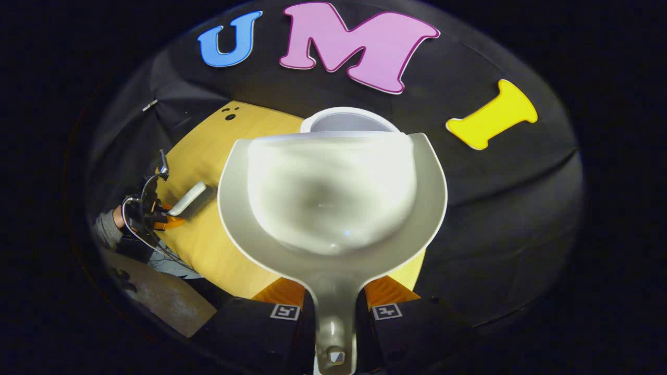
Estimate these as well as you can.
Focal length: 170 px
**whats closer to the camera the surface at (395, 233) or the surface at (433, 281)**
Depth-wise, of the surface at (395, 233) and the surface at (433, 281), the nearer is the surface at (395, 233).

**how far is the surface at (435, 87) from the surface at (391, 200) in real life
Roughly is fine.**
From the surface at (391, 200) to the surface at (435, 87) it is 14 inches.

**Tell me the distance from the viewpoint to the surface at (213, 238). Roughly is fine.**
The range from the camera to the surface at (213, 238) is 14 inches.

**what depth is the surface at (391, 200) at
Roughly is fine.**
From where the picture was taken, the surface at (391, 200) is about 6 inches away.

